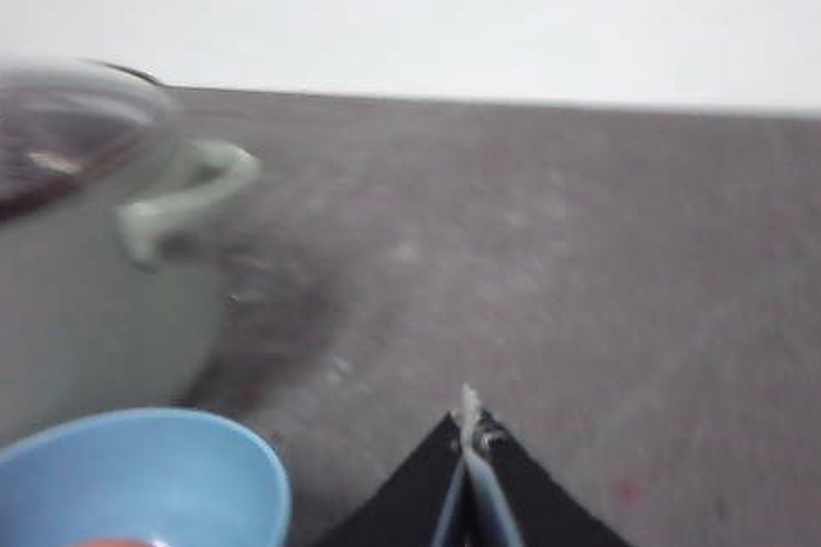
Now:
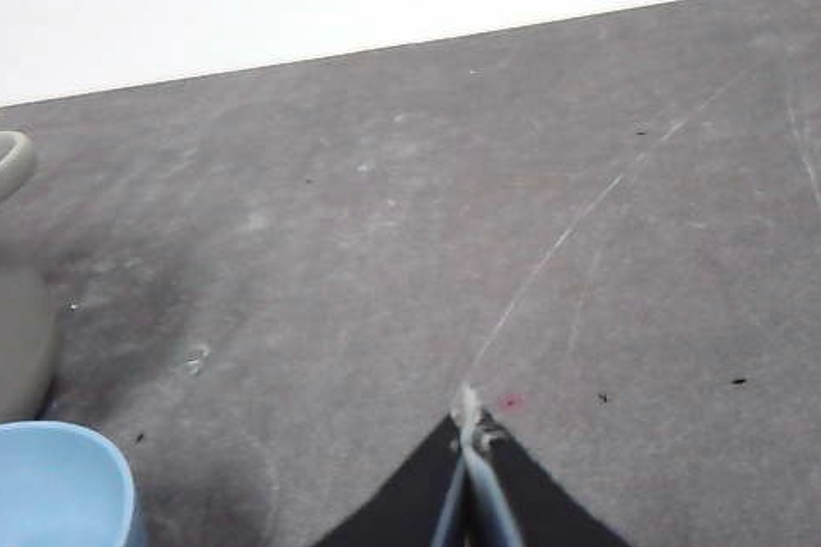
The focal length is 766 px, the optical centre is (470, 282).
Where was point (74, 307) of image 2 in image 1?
[234, 298]
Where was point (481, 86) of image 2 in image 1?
[638, 160]
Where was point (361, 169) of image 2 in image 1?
[511, 221]
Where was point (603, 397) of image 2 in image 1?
[719, 508]
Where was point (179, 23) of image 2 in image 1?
[367, 47]
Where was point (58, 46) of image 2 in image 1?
[256, 48]
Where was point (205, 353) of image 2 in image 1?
[344, 370]
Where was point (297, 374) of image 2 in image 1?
[424, 410]
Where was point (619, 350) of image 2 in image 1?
[741, 464]
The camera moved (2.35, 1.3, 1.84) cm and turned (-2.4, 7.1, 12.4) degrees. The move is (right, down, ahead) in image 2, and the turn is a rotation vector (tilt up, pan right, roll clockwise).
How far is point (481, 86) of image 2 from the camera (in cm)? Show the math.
In image 1: (638, 160)
Lens distortion: small
Without the rotation = (638, 160) rotated by (2.4, -7.1, -12.4) degrees = (509, 107)
Parallax in x = 509 - 481 = 28 px
Pixels from centre = 509 - 470 = 39 px
Depth = (focal length × move right - pixels from centre × move ahead) / parallax = (766 × 2.35 - 39 × 1.84) / 28 = (1800.1 - 71.76) / 28 = 1728.34 / 28 = 61.7 cm
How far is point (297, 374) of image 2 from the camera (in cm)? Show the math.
In image 1: (424, 410)
Lens distortion: small
Without the rotation = (424, 410) rotated by (2.4, -7.1, -12.4) degrees = (354, 396)
Parallax in x = 354 - 297 = 57 px
Pixels from centre = 354 - 470 = -116 px
Depth = (focal length × move right - pixels from centre × move ahead) / parallax = (766 × 2.35 - (-116) × 1.84) / 57 = (1800.1 - (-213.44)) / 57 = 2013.54 / 57 = 35.3 cm
